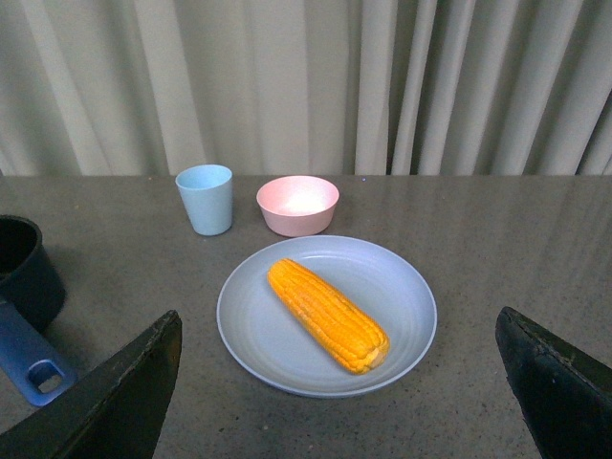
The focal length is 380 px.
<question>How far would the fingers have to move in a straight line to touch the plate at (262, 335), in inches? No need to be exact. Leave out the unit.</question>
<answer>12</answer>
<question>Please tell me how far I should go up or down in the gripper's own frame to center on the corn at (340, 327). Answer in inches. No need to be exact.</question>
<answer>down by 7</answer>
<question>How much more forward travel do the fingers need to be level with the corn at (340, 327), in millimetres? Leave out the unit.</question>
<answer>178</answer>
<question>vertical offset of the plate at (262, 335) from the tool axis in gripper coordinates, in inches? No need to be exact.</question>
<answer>down by 8</answer>
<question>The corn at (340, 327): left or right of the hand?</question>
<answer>right</answer>
